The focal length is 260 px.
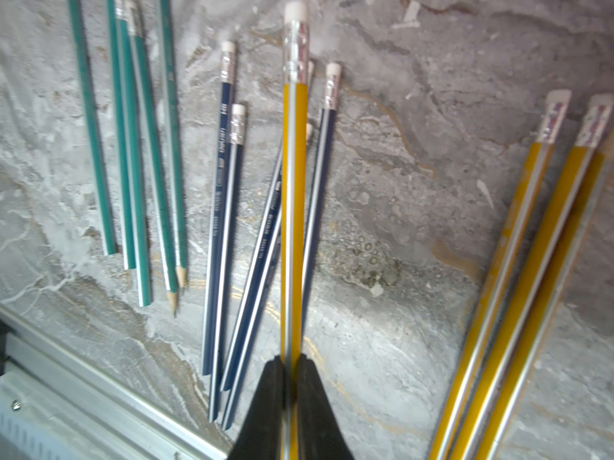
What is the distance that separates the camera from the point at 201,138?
151mm

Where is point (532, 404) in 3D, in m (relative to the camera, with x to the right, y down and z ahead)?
(0.110, 0.080, 0.134)

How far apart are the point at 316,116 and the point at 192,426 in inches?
8.44

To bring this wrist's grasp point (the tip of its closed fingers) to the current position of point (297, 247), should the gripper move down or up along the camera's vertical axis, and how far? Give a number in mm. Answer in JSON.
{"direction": "up", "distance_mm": 44}

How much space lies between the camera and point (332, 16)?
0.416 feet

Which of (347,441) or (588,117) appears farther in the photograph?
(347,441)

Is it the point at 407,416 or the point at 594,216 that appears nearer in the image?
the point at 594,216

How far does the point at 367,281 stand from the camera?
14.2 centimetres

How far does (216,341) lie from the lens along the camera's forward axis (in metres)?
0.161

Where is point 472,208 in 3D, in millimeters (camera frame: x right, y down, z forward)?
(78, -10, 127)

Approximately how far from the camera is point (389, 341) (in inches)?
5.68

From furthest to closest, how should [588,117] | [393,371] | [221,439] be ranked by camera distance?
[221,439], [393,371], [588,117]

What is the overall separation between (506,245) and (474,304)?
0.031m

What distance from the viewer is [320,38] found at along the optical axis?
0.129 metres

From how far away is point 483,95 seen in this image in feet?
0.391

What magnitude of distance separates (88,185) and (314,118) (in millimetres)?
167

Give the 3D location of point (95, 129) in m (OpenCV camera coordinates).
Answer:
(-0.143, -0.064, 0.164)

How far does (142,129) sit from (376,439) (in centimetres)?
22.6

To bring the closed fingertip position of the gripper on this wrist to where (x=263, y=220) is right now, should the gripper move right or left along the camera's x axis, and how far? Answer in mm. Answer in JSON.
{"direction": "left", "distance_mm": 20}

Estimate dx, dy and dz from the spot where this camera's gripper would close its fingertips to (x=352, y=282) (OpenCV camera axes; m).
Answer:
(0.030, -0.023, 0.048)

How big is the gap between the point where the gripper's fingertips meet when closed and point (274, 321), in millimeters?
64

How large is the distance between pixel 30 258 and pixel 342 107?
267 millimetres

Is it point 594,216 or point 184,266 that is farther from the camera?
point 184,266

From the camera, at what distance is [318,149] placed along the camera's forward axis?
5.29 inches

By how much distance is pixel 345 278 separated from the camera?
0.144 meters

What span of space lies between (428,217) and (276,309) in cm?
9.7

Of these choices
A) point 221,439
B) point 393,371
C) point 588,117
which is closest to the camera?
point 588,117
